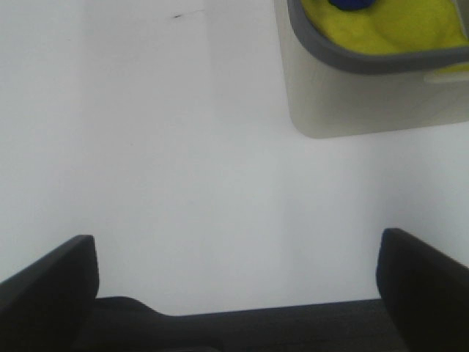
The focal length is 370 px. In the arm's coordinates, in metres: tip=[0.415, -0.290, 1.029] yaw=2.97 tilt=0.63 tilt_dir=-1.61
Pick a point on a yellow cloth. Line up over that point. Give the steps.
Yellow cloth: at (388, 26)
Going straight down, the gripper lands at: (252, 260)
Error right in the image: about 0.143 m
Error up in the image: about 0.233 m
Image right, in the arm's axes = (cos(yaw), sin(yaw)) = (cos(2.97), sin(2.97)) = (-0.985, 0.171)
Image up, in the arm's axes = (-sin(yaw), cos(yaw)) = (-0.171, -0.985)
Move = error right * image right + error up * image up = 0.143 * (-0.985, 0.171) + 0.233 * (-0.171, -0.985) = (-0.181, -0.205) m
Goal = tip + move = (0.415, -0.290) + (-0.181, -0.205) = (0.234, -0.495) m
Length of the move = sqrt((-0.181)^2 + (-0.205)^2) = 0.273 m
Lined up to begin with (within 0.02 m)? 0.273 >= 0.02, so no
